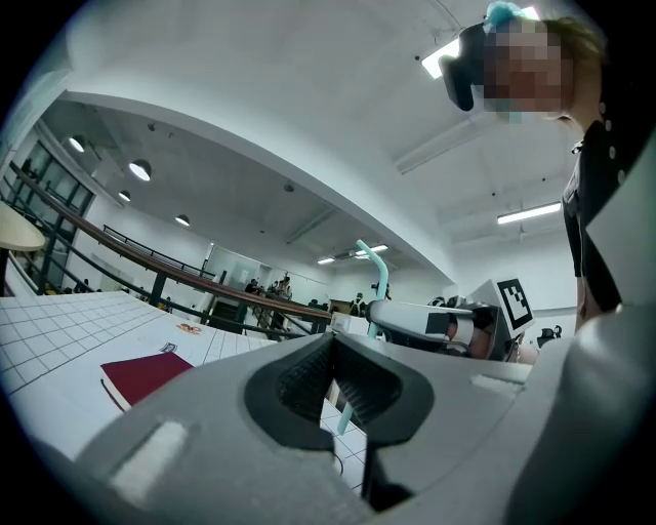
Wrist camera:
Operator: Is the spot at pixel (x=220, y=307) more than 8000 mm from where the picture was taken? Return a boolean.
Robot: false
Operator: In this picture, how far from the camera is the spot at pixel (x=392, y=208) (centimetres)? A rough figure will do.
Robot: approx. 199 cm
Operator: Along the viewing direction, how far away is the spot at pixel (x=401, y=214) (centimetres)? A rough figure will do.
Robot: approx. 211 cm
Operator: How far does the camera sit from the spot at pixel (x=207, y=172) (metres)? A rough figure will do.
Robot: approx. 3.23 m
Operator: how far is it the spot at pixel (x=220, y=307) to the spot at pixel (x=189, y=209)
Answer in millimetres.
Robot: approx. 3650 mm
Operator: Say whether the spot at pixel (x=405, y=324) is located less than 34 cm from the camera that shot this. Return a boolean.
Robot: true
